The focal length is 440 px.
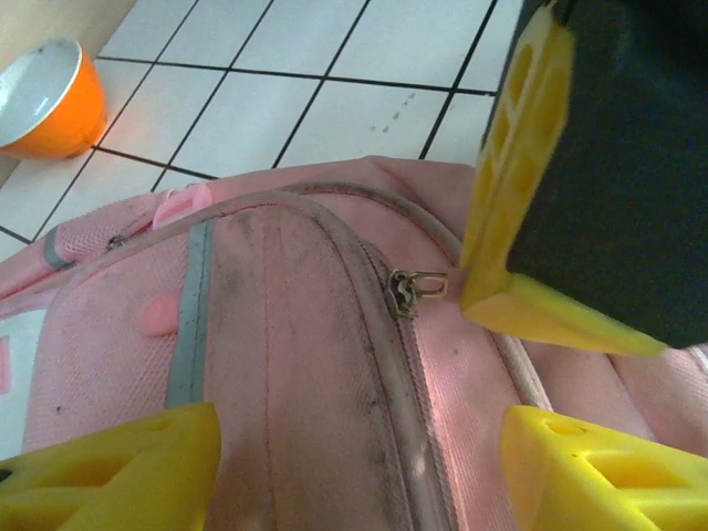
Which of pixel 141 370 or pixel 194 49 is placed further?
pixel 194 49

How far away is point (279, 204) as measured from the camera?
0.433 feet

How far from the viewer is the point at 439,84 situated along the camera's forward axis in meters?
0.28

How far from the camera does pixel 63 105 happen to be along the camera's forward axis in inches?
13.26

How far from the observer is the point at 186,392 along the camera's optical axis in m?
0.12

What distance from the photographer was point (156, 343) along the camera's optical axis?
132mm

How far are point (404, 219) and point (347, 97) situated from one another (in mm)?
185

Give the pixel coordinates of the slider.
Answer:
(415, 290)

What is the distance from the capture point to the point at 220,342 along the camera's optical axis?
121 millimetres

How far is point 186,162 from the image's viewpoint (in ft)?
1.11

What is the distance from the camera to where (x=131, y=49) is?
1.449 feet

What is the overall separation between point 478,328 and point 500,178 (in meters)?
0.06

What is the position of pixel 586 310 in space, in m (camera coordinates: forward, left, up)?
(0.074, -0.040, -0.007)

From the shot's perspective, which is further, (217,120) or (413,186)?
(217,120)

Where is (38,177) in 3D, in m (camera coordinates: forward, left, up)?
(0.406, 0.294, 0.085)

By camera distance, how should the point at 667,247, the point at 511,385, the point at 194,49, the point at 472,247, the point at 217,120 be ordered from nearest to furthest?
the point at 667,247, the point at 472,247, the point at 511,385, the point at 217,120, the point at 194,49

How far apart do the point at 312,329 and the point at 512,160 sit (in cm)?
6.1

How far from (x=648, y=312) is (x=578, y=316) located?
11mm

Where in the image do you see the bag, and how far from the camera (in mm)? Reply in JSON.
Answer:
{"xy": [278, 366], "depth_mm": 111}
